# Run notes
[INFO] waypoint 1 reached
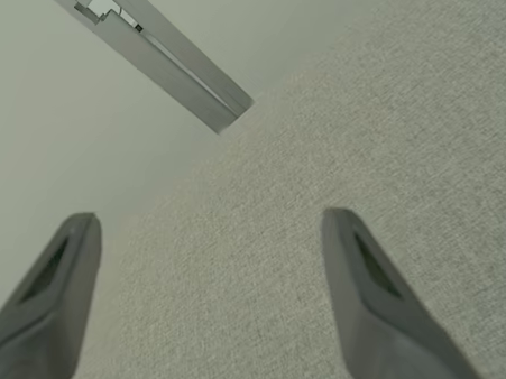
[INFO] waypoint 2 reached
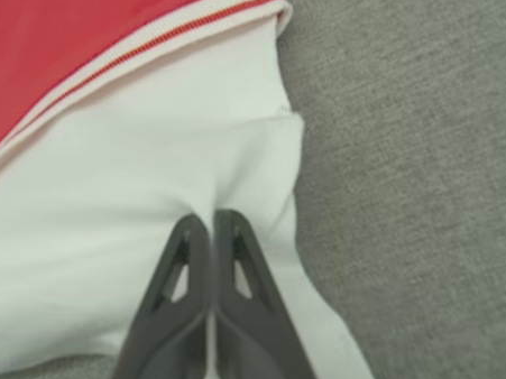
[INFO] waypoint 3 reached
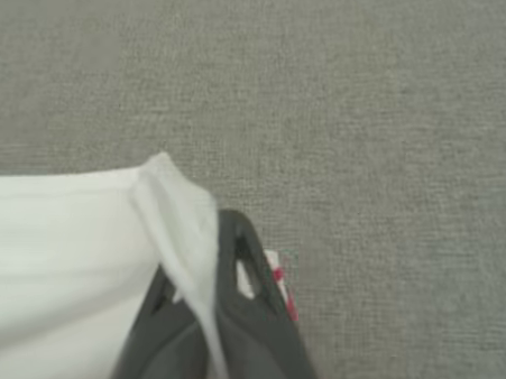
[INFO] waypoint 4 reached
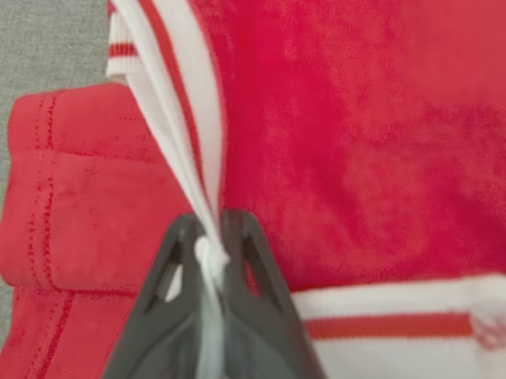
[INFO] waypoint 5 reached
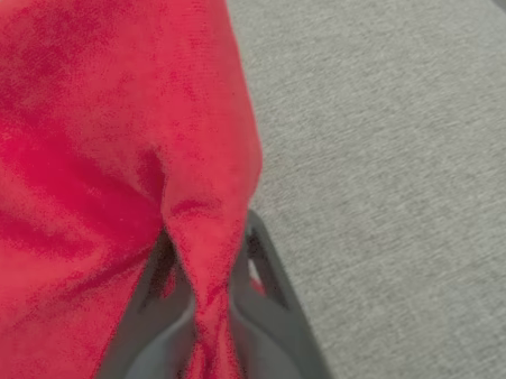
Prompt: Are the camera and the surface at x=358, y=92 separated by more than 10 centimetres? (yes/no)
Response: yes

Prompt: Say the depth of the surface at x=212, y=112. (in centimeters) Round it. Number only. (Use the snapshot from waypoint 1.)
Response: 79

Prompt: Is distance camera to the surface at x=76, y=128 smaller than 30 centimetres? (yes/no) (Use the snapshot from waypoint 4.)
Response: yes

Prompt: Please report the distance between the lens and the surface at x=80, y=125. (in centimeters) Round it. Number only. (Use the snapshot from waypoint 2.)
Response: 16

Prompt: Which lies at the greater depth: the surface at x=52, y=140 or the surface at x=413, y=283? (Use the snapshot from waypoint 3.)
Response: surface at x=52, y=140

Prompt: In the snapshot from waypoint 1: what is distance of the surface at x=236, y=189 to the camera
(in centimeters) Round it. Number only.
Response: 38

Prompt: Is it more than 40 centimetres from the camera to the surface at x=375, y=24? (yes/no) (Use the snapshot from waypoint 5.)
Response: no

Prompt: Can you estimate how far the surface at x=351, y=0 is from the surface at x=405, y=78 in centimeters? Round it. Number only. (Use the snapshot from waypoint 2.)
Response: 3

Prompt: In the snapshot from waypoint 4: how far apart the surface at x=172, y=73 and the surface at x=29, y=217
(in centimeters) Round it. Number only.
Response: 8

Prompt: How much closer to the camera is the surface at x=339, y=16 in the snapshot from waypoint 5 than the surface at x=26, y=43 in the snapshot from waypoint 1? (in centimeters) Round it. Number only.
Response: 45

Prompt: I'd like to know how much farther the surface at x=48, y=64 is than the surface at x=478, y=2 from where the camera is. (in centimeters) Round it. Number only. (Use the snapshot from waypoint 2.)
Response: 3

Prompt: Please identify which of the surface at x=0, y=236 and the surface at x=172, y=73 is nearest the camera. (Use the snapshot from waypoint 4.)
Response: surface at x=172, y=73

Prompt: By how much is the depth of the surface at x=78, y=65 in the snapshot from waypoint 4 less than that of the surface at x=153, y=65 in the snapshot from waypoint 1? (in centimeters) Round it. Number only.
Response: 53

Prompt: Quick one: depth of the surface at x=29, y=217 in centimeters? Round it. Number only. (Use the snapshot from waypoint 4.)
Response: 17

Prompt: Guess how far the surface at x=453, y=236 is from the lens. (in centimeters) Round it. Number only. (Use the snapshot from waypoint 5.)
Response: 20

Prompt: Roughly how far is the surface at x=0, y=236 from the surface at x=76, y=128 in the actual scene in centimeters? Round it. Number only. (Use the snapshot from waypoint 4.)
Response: 4

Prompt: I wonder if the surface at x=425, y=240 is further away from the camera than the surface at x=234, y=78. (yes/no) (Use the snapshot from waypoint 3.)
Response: no

